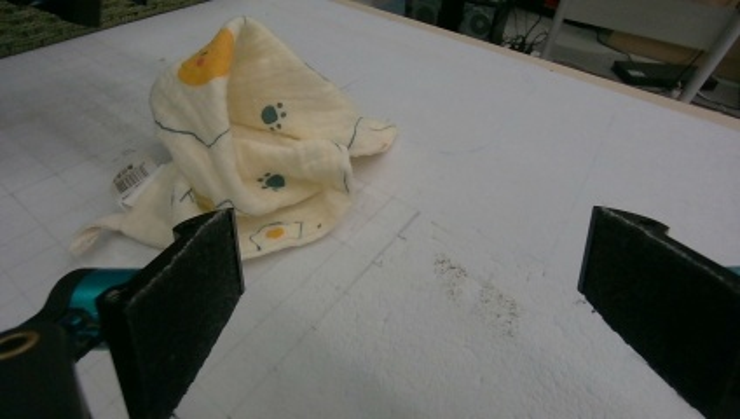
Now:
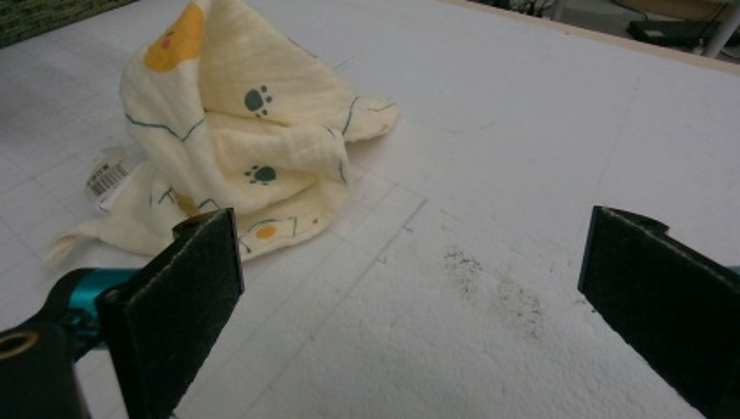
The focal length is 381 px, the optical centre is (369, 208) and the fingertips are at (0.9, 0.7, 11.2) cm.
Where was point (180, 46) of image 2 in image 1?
[213, 64]
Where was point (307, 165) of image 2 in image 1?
[315, 175]
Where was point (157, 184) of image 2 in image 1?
[180, 184]
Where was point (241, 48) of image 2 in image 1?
[262, 68]
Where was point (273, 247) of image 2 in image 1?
[280, 246]
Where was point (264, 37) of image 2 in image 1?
[283, 60]
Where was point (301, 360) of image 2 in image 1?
[303, 346]
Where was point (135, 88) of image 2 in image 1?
[167, 98]
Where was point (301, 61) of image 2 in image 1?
[314, 83]
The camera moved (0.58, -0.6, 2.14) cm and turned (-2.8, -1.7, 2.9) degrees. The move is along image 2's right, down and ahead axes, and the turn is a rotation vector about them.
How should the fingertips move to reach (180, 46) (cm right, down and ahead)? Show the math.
Same point in image 1: (213, 64)
Lens distortion: small
With the camera's turn undone = (213, 64) rotated by (2.8, 1.7, -2.9) degrees = (216, 52)
Disparity in x = 216 - 180 = 36 px
Pixels from centre = 216 - 369 = -153 px
Depth = (focal length × move right - pixels from centre × move ahead) / disparity = (381 × 0.58 - (-153) × 2.14) / 36 = (220.98 - (-327.42)) / 36 = 548.4 / 36 = 15.2 cm
Right of the camera = (x - centre x) × depth / focal length = (180 - 369) × 15.2 / 381 = -7.5 cm
Down from the camera = (y - centre y) × depth / focal length = (46 - 208) × 15.2 / 381 = -6.5 cm
From the fingertips = (right, down, depth) - fingertips = (-7.5, -6.5, 15.2) - (0.9, 0.7, 11.2) = (-8.4, -7.2, 4.0) cm
Between the fingers? no
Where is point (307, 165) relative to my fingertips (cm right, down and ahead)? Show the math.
Same point in image 1: (315, 175)
Lens distortion: small
With the camera's turn undone = (315, 175) rotated by (2.8, 1.7, -2.9) degrees = (324, 159)
Disparity in x = 324 - 307 = 17 px
Pixels from centre = 324 - 369 = -45 px
Depth = (focal length × move right - pixels from centre × move ahead) / disparity = (381 × 0.58 - (-45) × 2.14) / 17 = (220.98 - (-96.3)) / 17 = 317.28 / 17 = 18.7 cm
Right of the camera = (x - centre x) × depth / focal length = (307 - 369) × 18.7 / 381 = -3.0 cm
Down from the camera = (y - centre y) × depth / focal length = (165 - 208) × 18.7 / 381 = -2.1 cm
From the fingertips = (right, down, depth) - fingertips = (-3.0, -2.1, 18.7) - (0.9, 0.7, 11.2) = (-3.9, -2.8, 7.5) cm
Between the fingers? no
